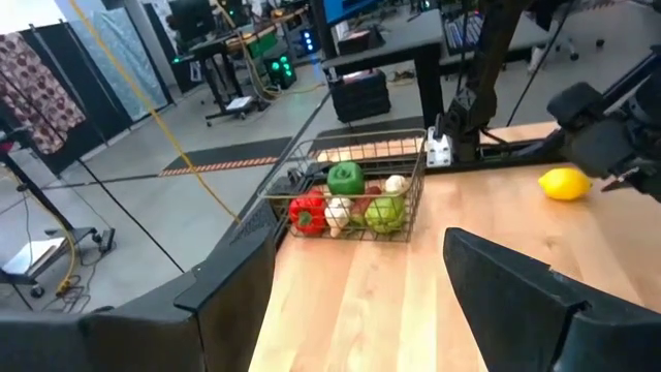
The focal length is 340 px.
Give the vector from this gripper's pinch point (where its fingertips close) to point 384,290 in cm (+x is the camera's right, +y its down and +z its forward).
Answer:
(6.9, 13.6, 40.3)

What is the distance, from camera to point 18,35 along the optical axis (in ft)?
14.422

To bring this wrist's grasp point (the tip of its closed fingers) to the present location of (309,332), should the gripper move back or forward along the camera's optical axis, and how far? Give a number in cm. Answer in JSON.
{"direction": "forward", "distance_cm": 37.7}

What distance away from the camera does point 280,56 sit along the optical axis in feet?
17.089

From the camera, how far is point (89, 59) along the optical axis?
16.759ft

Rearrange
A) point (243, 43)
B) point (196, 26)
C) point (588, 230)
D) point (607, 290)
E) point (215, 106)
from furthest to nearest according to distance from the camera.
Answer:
point (215, 106) → point (243, 43) → point (196, 26) → point (588, 230) → point (607, 290)

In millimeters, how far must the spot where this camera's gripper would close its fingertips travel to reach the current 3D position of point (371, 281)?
448

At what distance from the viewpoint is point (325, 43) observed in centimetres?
127.6

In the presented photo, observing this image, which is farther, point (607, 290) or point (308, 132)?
point (308, 132)

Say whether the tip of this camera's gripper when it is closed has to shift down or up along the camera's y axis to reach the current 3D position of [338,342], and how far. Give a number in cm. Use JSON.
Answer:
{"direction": "down", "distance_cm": 19.2}

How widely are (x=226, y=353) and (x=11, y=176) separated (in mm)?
3228

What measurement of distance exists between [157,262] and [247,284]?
2.533 m

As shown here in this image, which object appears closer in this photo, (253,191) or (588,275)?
(588,275)

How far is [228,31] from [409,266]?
16.399 feet

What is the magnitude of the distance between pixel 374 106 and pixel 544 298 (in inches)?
135.43

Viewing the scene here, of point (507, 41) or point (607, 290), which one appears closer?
point (607, 290)

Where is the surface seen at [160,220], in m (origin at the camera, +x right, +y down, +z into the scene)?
(-1.425, 0.257, 2.749)

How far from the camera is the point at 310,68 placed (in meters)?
5.757

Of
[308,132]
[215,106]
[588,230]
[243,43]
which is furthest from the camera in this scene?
[215,106]

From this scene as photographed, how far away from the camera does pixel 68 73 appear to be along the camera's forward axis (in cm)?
491.2

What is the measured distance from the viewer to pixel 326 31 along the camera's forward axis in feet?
4.051

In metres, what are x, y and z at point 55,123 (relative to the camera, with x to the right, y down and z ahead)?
(-3.954, -0.938, 4.707)

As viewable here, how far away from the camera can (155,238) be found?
2.545 meters

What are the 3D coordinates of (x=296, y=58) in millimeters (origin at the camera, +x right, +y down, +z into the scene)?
(-627, -2258, 5756)

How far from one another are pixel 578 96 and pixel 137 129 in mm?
6422

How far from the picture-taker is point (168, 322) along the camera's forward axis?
52 mm

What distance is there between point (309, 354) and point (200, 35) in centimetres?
477.5
